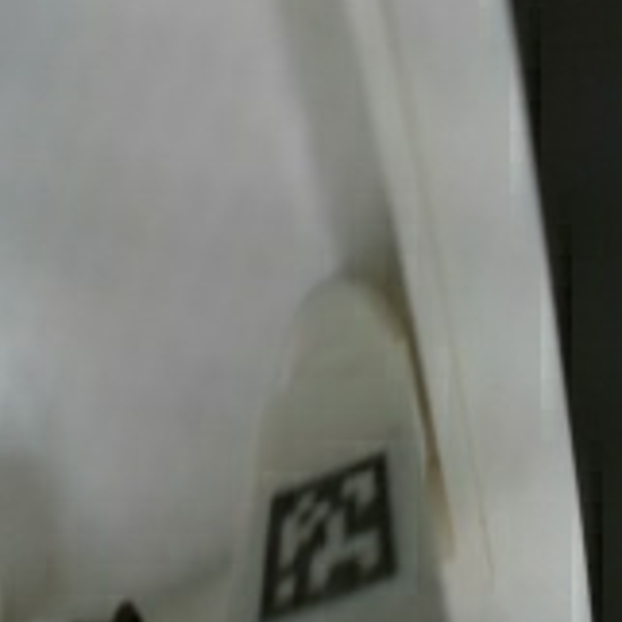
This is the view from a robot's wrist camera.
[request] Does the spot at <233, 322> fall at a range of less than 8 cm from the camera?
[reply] Nope.
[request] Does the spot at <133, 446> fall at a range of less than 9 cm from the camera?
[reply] Nope.
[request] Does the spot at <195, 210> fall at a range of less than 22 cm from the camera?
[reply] Yep.
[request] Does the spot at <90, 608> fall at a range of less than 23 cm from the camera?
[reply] Yep.
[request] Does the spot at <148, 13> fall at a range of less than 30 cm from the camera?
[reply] Yep.
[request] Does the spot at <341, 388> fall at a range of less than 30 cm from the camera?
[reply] Yep.
